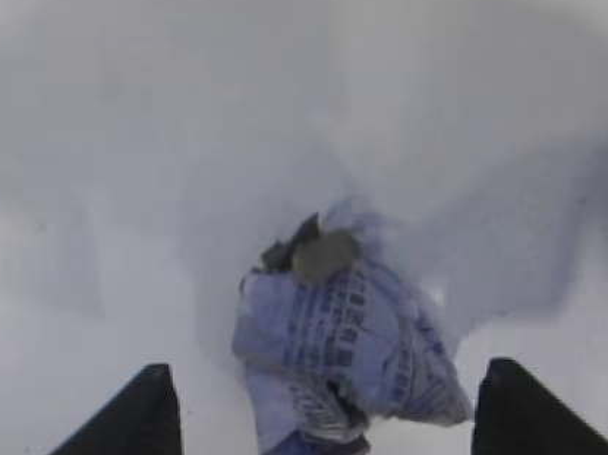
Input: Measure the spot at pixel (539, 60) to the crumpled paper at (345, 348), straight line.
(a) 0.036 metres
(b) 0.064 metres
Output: b
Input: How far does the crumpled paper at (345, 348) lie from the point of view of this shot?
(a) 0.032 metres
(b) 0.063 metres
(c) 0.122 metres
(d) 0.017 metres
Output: c
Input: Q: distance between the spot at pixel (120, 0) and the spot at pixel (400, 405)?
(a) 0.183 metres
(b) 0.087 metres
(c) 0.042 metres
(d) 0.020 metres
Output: b
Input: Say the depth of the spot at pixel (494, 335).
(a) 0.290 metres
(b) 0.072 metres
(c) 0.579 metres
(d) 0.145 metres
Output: d
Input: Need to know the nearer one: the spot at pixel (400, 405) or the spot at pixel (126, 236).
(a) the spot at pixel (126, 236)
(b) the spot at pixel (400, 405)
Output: b
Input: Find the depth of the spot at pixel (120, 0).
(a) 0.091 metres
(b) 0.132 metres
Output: b
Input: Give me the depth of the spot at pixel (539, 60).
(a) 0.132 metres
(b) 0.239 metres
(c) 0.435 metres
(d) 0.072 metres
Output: a
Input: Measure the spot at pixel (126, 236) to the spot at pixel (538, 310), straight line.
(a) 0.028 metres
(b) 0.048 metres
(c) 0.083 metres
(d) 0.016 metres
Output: c
